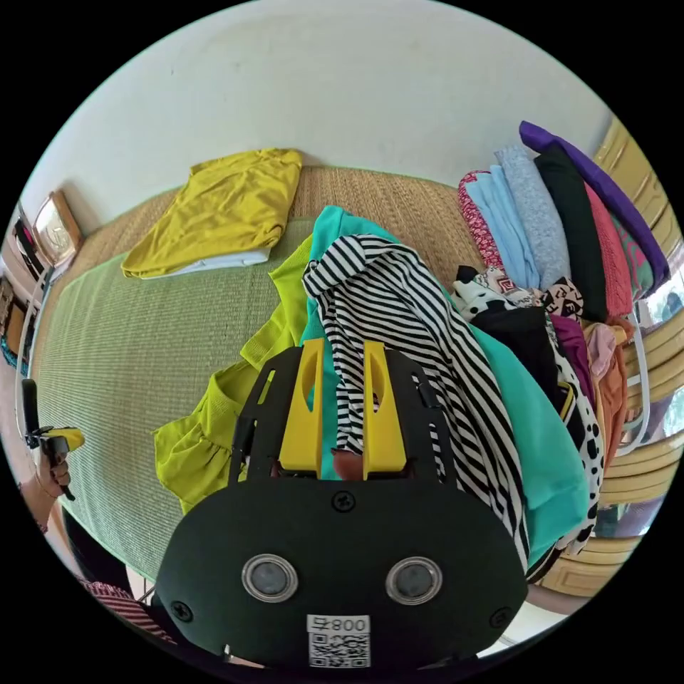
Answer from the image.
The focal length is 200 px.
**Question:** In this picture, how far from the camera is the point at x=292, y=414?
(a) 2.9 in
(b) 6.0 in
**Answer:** (a)

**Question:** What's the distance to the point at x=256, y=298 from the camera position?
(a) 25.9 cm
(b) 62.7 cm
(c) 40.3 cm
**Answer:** (a)

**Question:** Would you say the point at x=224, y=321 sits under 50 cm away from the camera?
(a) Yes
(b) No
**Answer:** (a)

